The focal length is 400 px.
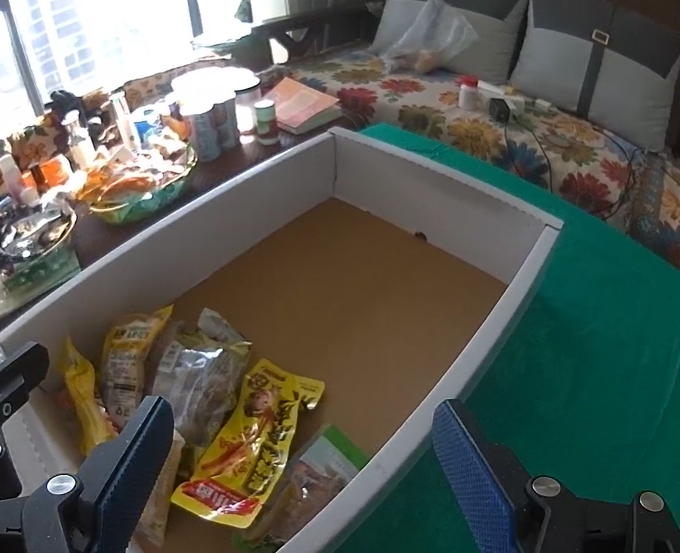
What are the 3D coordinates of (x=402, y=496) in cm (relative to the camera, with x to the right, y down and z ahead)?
(5.2, 17.0, 28.0)

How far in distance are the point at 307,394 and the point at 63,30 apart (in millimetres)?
3053

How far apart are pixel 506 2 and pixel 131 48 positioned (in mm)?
2652

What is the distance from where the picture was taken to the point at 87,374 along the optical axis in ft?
0.984

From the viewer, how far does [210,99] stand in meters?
0.771

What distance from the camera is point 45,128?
2.960 feet

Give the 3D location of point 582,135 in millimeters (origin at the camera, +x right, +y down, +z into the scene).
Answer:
(684, -393, 933)

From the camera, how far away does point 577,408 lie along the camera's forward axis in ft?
1.072

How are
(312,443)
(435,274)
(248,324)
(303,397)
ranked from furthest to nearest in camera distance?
(435,274) > (248,324) > (303,397) > (312,443)

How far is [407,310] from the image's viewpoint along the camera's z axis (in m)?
0.415

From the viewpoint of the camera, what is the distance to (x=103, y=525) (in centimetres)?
6.0

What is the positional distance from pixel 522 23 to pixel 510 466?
148.6 cm

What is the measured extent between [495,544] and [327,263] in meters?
0.404

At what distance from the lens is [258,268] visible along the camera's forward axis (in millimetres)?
460

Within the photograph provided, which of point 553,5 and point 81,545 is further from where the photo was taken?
point 553,5

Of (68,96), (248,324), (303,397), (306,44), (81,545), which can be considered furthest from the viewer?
(306,44)

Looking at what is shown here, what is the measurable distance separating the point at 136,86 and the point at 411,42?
91.8 cm

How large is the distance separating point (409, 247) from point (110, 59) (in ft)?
9.922

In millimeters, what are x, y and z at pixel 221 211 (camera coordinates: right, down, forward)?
(-127, -71, 420)

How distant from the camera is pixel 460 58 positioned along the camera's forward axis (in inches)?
46.41

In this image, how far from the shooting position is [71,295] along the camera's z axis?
314mm

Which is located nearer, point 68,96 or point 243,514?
point 243,514

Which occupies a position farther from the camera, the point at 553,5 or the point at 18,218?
the point at 553,5
